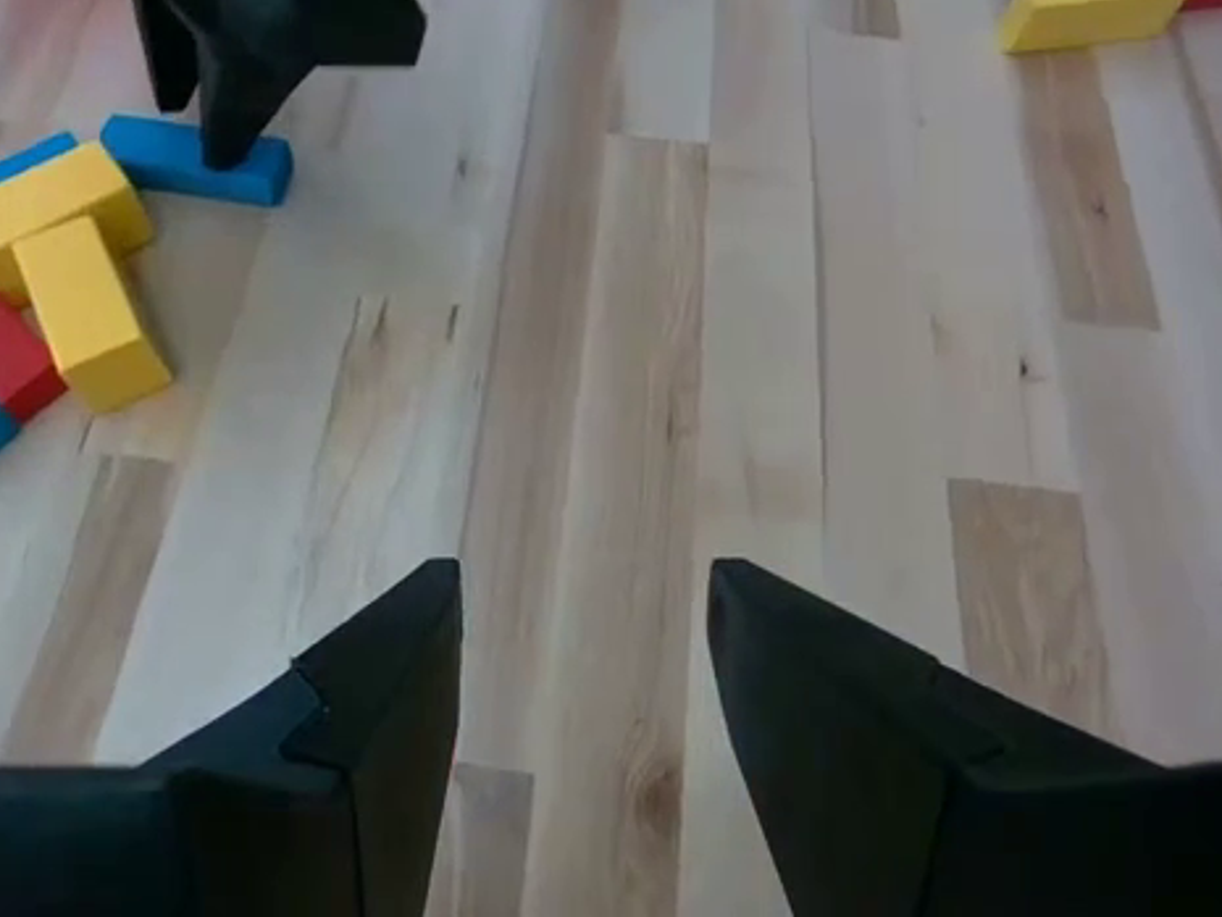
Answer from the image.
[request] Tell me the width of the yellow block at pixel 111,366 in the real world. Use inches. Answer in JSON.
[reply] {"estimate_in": 1}
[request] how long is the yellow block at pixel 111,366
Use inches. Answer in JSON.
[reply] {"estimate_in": 3}
